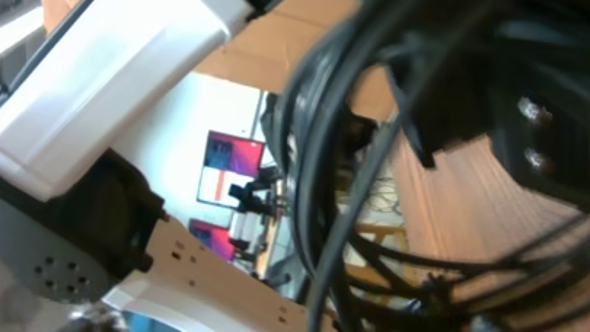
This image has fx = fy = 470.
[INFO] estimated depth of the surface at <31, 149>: 26.6cm
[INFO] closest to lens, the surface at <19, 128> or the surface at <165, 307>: the surface at <19, 128>
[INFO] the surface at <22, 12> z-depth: 350.7cm
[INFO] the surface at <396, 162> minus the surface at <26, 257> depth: 51.6cm
